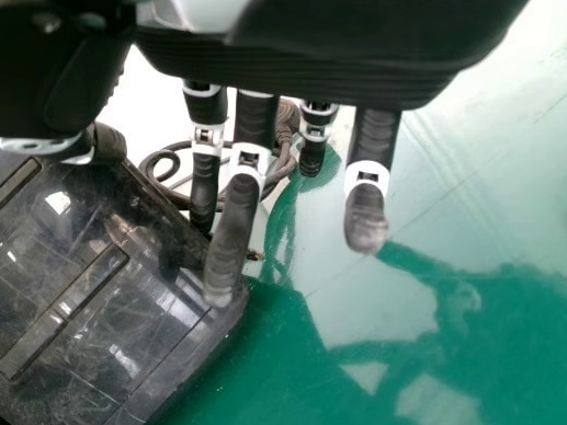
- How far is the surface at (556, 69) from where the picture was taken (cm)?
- Depth: 14.0 centimeters.
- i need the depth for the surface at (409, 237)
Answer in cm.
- Maybe 14.0 centimeters.
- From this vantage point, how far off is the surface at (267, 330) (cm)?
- Depth: 16.2 centimeters.
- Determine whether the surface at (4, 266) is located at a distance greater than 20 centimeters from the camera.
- No.
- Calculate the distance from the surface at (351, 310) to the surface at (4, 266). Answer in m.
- They're about 0.121 meters apart.
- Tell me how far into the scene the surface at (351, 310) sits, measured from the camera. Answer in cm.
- Approximately 13.3 centimeters.
